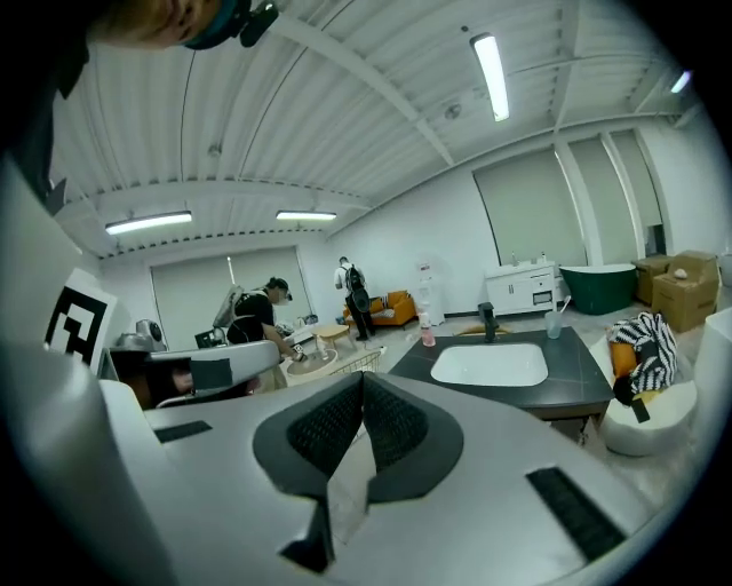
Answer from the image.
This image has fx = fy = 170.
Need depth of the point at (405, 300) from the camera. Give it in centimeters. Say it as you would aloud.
Three hundred forty-one centimetres.
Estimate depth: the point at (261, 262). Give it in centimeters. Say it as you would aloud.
Three hundred seventy-nine centimetres.
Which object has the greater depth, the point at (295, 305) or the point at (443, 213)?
The point at (295, 305).
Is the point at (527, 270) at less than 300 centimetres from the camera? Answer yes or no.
Yes.
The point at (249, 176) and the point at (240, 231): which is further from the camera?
The point at (240, 231).
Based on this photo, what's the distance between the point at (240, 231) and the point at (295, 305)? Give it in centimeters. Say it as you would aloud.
Two hundred twenty centimetres.
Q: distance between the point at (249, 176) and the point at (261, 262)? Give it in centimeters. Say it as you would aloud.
Two hundred forty-five centimetres.
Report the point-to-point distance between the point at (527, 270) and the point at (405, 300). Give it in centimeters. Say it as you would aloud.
Two hundred sixteen centimetres.
